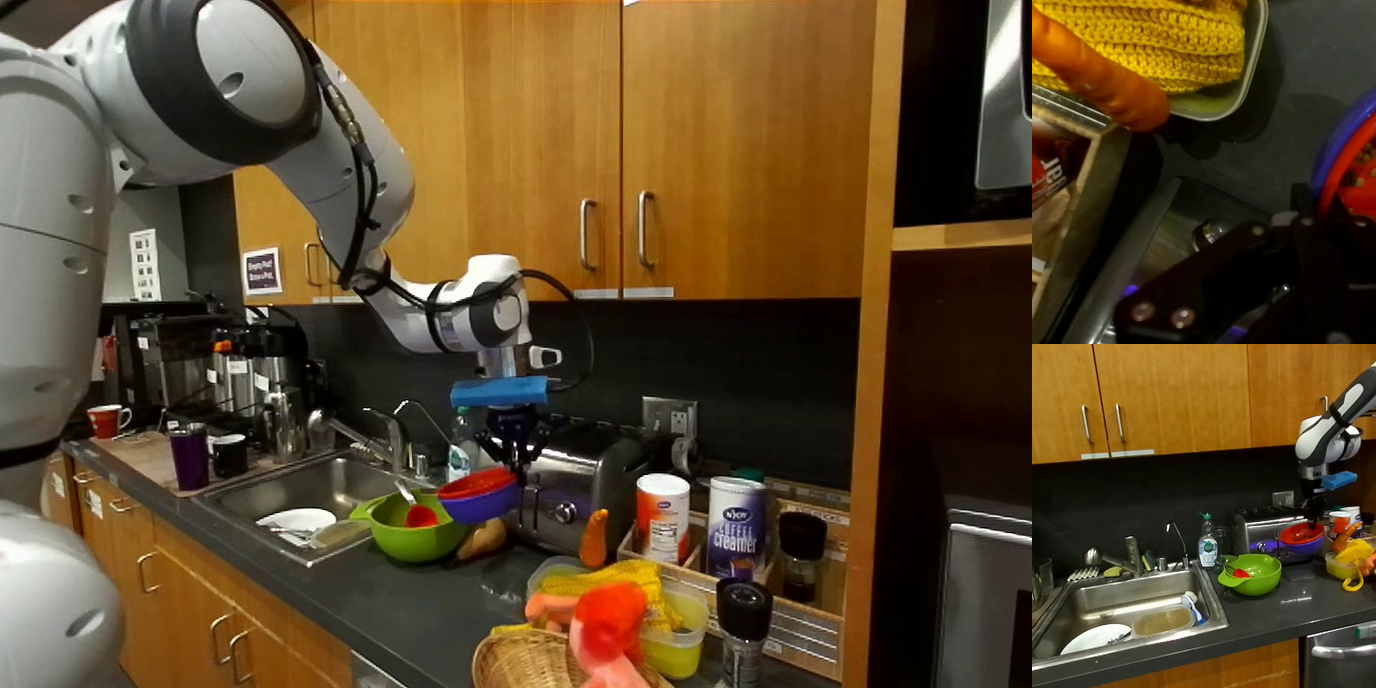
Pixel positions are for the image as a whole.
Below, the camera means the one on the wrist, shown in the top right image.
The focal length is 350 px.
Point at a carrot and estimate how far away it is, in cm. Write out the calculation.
Position in the image: (1103, 86)
Edge pixels: (1062, 80), (1085, 43)
Size in pixels = sqrt((1085 - 1062)^2 + (80 - 43)^2) = 44 px
Real size: about 2.3 cm
Distance = focal length * real size / size in pixels = 350 * 2.3 / 44 = 18.3 cm
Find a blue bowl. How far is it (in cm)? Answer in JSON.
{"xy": [1356, 109], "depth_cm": 14.0}
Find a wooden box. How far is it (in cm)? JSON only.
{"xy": [1085, 176], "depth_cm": 27.5}
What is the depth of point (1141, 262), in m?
0.240
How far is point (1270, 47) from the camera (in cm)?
31.6
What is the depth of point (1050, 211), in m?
0.356
